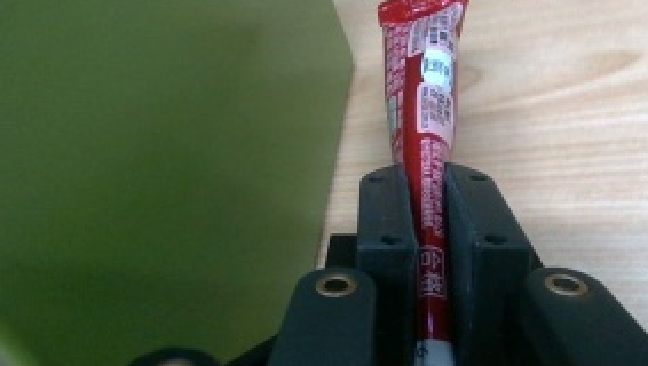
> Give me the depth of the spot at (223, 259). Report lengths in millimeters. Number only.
104
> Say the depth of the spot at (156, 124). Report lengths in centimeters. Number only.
8.7
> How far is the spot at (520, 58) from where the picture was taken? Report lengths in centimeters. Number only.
16.9
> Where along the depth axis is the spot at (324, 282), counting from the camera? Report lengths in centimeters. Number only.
7.3
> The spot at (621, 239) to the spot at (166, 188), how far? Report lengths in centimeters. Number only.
10.9
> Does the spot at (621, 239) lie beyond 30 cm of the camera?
nope
